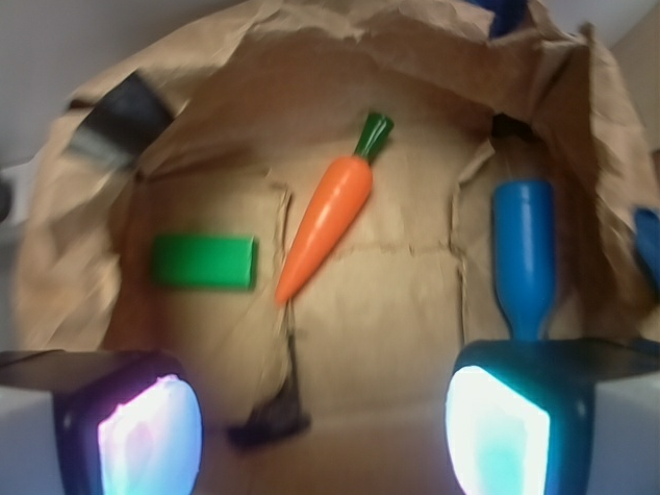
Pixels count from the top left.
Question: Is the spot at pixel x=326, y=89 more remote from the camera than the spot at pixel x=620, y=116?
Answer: Yes.

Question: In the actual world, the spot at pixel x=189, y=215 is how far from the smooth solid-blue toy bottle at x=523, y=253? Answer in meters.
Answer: 0.200 m.

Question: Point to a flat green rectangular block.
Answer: x=204, y=262

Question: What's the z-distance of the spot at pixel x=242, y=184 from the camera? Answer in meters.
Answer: 0.216 m.

